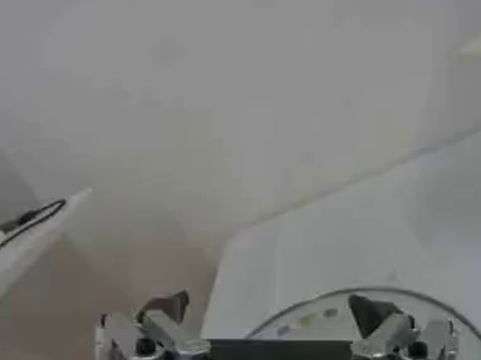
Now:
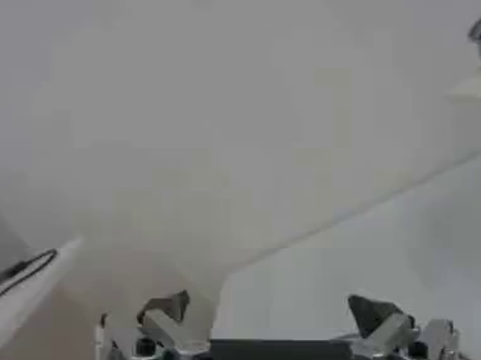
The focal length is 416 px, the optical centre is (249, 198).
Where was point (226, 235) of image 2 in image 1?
[231, 195]
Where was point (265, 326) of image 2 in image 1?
[264, 282]
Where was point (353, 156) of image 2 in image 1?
[361, 121]
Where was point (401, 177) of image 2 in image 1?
[408, 144]
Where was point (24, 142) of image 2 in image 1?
[35, 94]
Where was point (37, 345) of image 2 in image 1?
[45, 294]
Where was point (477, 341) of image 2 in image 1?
[467, 299]
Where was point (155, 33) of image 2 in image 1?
out of view
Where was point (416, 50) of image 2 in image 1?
[432, 13]
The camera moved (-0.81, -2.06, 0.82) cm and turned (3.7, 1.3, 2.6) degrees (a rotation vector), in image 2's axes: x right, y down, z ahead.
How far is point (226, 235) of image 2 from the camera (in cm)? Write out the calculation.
In image 1: (231, 195)
Lens distortion: small
Without the rotation = (231, 195) rotated by (-3.7, -1.3, -2.6) degrees = (222, 223)
Disparity in y = 223 − 235 = -12 px
Pixels from centre = 223 − 198 = 25 px
Depth = (focal length × move down − pixels from centre × move ahead) ÷ disparity = (416 × (-2.06) − 25 × 0.82) ÷ (-12) = (-856.96 − 20.5) ÷ (-12) = -877.46 ÷ (-12) = 73.1 cm
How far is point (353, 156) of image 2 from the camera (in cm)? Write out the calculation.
In image 1: (361, 121)
Lens distortion: small
Without the rotation = (361, 121) rotated by (-3.7, -1.3, -2.6) degrees = (347, 144)
Disparity in y = 144 − 156 = -12 px
Pixels from centre = 144 − 198 = -54 px
Depth = (focal length × move down − pixels from centre × move ahead) ÷ disparity = (416 × (-2.06) − (-54) × 0.82) ÷ (-12) = (-856.96 − (-44.28)) ÷ (-12) = -812.68 ÷ (-12) = 67.7 cm
